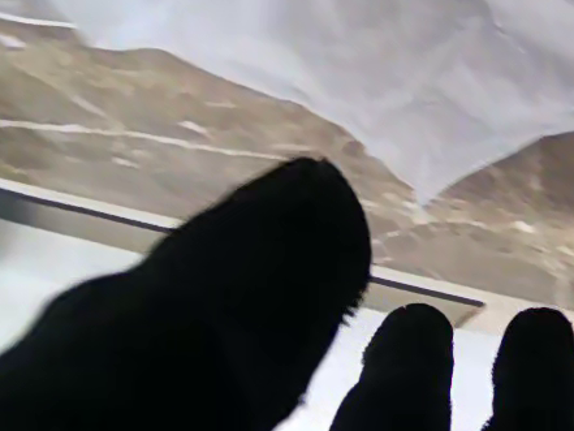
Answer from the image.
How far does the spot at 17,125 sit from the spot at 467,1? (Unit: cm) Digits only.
25.9
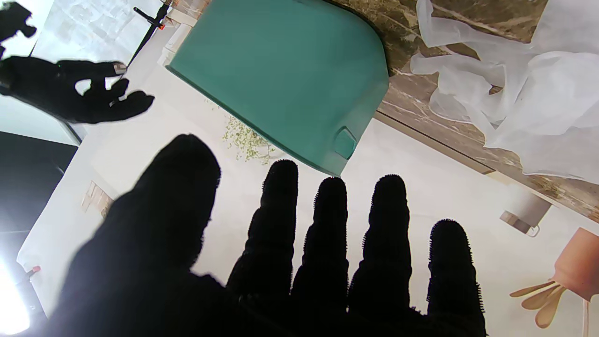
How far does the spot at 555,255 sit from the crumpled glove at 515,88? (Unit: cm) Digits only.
41.7
